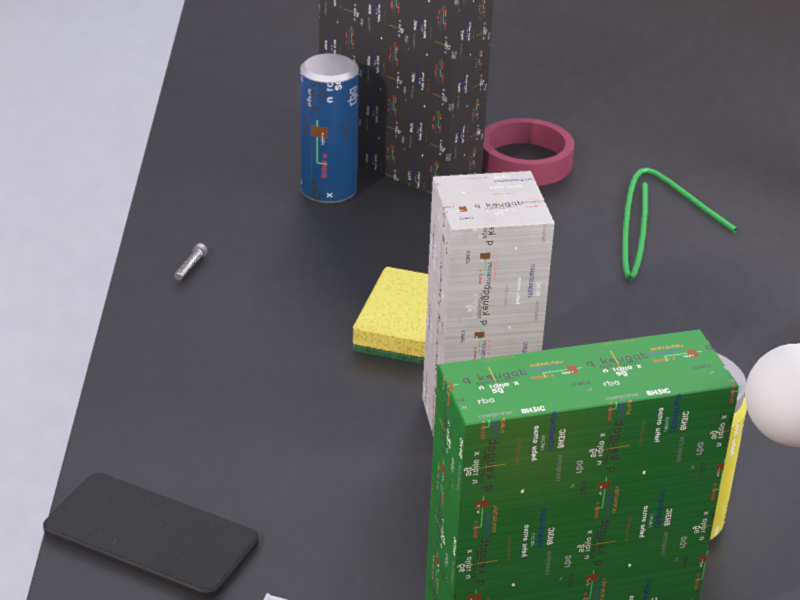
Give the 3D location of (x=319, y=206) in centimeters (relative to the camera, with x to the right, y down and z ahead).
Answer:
(-7.6, -8.8, 149.1)

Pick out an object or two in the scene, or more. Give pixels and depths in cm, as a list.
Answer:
- bolt (191,261): 139.2 cm
- box (485,271): 110.8 cm

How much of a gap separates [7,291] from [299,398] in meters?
1.555

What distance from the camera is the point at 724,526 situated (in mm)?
1145

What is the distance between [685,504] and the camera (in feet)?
3.227

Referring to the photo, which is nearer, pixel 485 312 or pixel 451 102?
pixel 485 312

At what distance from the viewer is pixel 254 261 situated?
1411 mm

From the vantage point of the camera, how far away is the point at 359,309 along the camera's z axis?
4.445 feet

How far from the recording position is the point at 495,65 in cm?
174.5

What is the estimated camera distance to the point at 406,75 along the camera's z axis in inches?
57.61

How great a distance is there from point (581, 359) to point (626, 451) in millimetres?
61

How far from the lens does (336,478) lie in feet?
3.857

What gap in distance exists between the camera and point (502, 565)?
973 millimetres

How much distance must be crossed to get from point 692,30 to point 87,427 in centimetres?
94.1

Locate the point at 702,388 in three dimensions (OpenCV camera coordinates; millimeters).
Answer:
(178, 52, 933)

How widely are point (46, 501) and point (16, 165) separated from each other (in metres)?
0.973

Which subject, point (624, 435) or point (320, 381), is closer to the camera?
point (624, 435)

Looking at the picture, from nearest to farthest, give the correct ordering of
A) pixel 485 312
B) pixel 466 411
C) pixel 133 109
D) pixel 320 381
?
pixel 466 411
pixel 485 312
pixel 320 381
pixel 133 109
